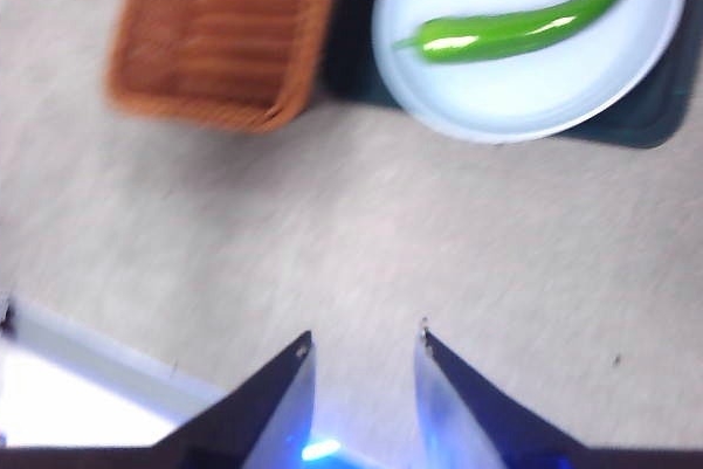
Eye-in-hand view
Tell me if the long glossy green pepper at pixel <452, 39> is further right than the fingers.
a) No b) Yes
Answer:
b)
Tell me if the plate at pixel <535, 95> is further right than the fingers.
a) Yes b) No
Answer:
a)
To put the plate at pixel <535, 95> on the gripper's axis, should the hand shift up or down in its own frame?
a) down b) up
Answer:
b)
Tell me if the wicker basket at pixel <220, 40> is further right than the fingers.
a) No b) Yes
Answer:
a)
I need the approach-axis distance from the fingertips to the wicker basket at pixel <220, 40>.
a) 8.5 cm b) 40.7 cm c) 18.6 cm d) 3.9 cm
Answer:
b)
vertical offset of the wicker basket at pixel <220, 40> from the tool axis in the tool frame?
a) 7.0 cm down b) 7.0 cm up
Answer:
b)
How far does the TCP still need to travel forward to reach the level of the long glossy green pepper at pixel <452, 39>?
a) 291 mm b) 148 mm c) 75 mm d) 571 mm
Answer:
a)
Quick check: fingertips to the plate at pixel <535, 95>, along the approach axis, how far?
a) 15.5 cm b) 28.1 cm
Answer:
b)
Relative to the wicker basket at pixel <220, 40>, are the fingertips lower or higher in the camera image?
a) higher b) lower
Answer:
b)
